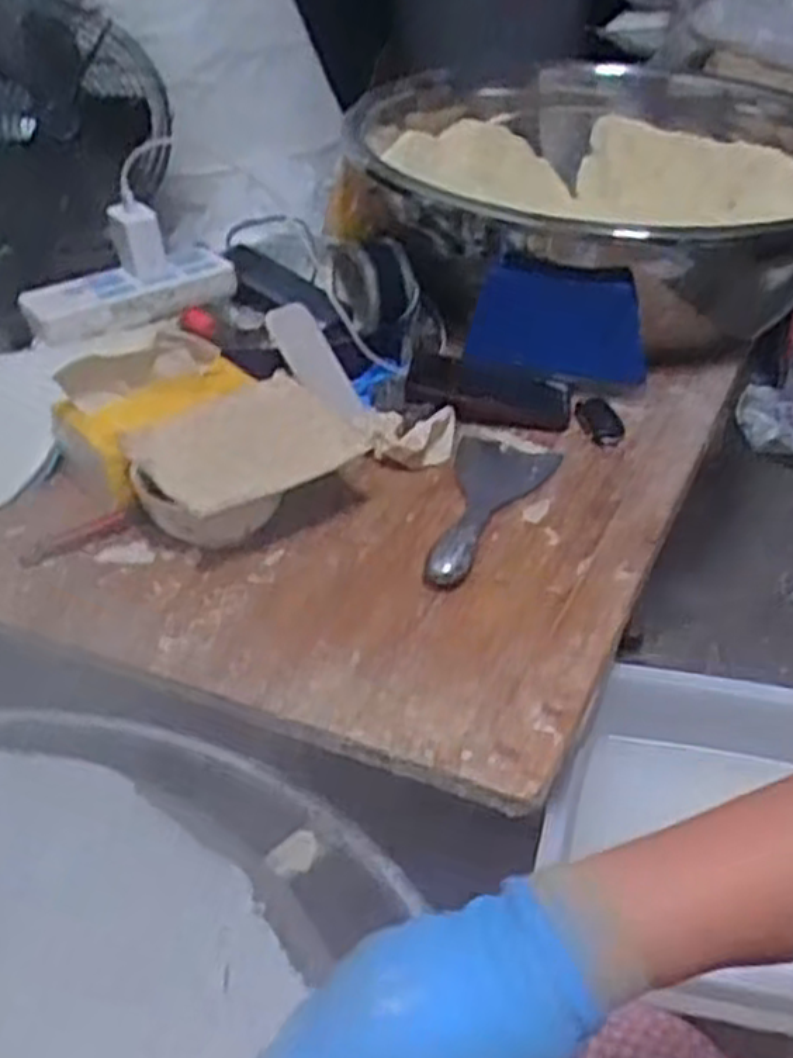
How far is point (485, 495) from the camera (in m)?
0.895
